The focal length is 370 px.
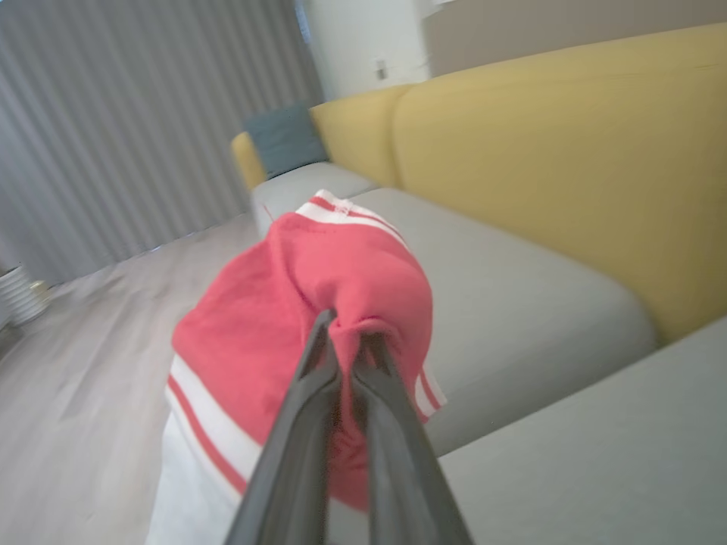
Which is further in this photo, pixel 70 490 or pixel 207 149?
pixel 207 149

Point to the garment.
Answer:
(297, 303)

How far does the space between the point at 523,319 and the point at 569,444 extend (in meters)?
0.243

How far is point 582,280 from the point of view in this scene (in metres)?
0.659

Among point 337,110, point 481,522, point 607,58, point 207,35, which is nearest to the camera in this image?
point 481,522

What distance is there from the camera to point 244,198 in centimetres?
341.7

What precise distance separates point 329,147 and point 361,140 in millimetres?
785

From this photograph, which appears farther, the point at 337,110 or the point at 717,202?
the point at 337,110

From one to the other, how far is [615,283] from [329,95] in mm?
3023

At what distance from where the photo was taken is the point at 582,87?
2.162 ft

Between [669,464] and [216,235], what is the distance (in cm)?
315.8

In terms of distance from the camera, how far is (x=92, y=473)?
1.020 metres

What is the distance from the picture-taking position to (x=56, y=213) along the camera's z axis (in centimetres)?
296.7

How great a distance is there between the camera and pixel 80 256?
3132 mm

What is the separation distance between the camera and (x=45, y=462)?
1.114 meters

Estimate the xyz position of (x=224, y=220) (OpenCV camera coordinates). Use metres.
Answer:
(-1.306, -0.488, 3.431)

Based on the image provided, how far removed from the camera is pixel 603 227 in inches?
26.86

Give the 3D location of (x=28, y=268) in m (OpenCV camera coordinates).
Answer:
(-2.954, -0.044, 3.023)
